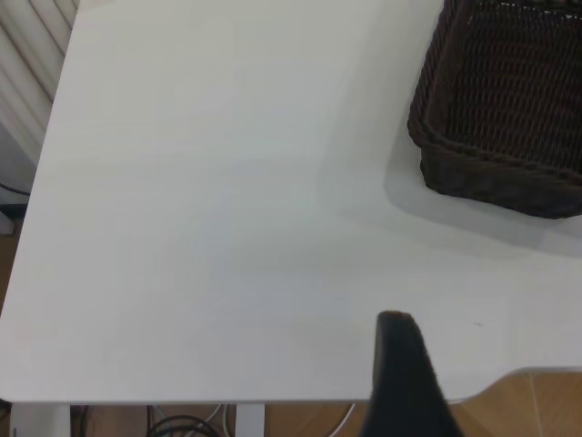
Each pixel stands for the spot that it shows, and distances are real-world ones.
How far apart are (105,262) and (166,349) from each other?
0.11m

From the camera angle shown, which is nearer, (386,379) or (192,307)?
(386,379)

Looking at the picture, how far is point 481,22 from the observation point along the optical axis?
1.978 ft

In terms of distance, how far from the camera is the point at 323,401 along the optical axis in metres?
0.46

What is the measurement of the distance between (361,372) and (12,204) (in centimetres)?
127.5

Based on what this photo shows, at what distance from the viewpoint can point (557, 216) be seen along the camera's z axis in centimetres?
49.2

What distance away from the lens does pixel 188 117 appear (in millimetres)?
589

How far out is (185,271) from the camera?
1.687 feet

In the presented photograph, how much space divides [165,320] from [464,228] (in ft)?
0.93

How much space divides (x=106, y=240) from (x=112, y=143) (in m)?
0.11

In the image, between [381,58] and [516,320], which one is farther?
[381,58]

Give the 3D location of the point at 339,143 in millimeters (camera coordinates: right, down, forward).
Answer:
(43, -83, 563)

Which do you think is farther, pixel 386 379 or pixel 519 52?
pixel 519 52

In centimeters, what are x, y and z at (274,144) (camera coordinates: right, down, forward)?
(-2.3, -8.3, 56.8)

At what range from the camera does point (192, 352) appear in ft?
1.58

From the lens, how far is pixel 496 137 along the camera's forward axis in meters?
0.54

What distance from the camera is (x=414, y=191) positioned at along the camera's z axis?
1.751 feet

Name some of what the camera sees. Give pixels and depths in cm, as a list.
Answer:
- black basket (501,99): 55.6 cm
